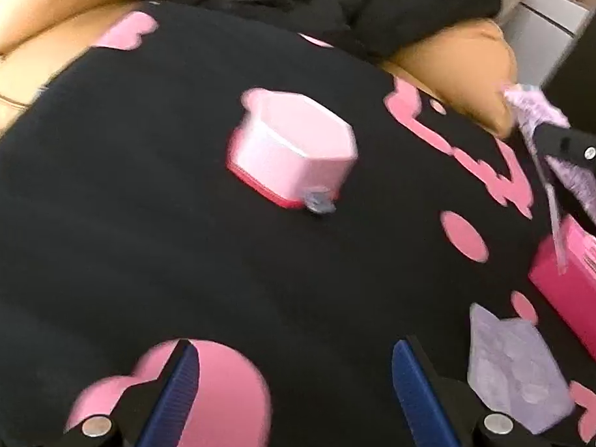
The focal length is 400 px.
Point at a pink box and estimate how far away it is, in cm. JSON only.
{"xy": [292, 148], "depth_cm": 19.3}
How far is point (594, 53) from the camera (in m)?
0.56
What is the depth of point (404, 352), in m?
0.10
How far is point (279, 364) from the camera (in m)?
0.15
